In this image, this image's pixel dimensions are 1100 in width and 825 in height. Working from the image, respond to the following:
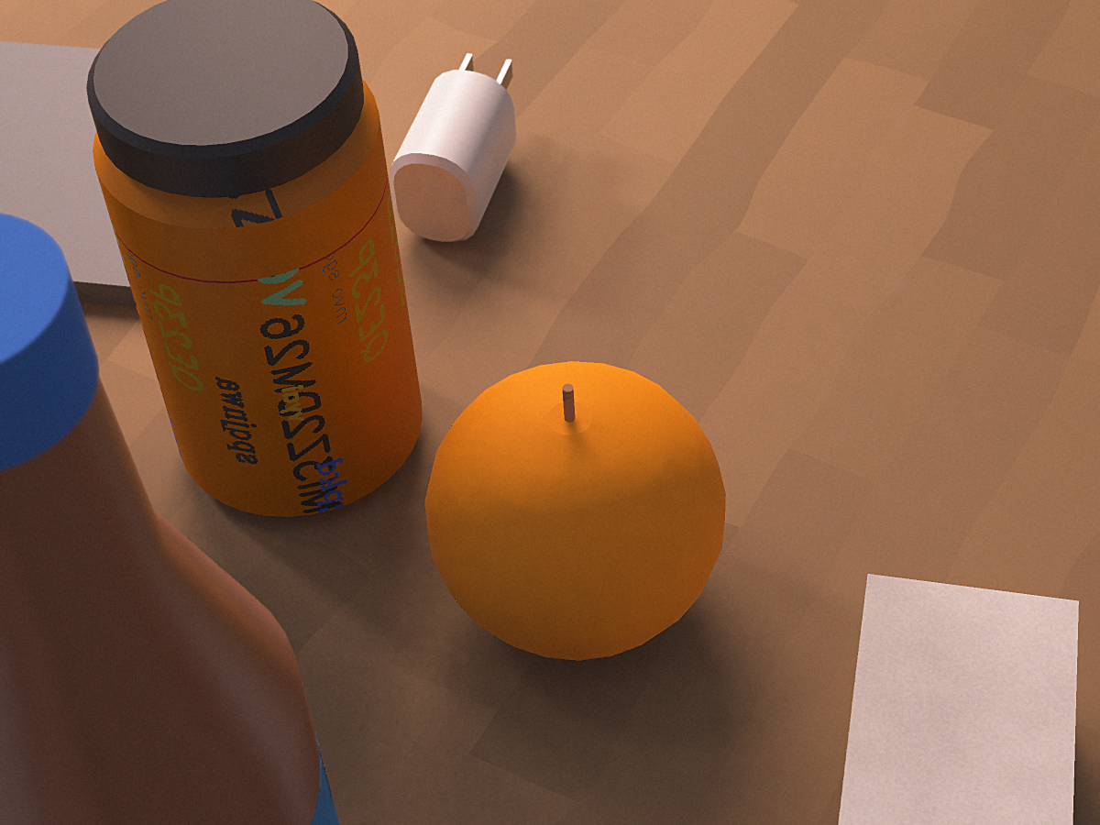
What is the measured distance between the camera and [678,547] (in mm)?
436

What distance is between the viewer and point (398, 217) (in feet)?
1.914

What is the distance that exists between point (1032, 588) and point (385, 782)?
0.548 ft

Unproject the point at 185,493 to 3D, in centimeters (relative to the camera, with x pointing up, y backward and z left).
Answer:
(-2.2, -51.5, 9.7)

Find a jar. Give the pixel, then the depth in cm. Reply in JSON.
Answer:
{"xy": [259, 247], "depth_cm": 43.0}

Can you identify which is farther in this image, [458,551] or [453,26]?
[453,26]

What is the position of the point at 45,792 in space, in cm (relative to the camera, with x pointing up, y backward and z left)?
(-5.4, -27.7, 7.2)

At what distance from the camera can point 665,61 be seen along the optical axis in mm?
627

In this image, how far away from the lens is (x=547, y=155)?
0.599 m

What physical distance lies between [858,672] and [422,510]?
5.46 inches

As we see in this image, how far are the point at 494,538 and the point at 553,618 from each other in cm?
2.3

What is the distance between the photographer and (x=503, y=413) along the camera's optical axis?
443 millimetres

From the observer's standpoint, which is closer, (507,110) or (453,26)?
(507,110)

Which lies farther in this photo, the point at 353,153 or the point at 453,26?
the point at 453,26

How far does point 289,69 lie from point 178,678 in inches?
7.48

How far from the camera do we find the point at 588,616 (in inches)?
17.12

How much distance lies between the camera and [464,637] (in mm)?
479

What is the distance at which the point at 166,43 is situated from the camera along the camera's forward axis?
0.437 m
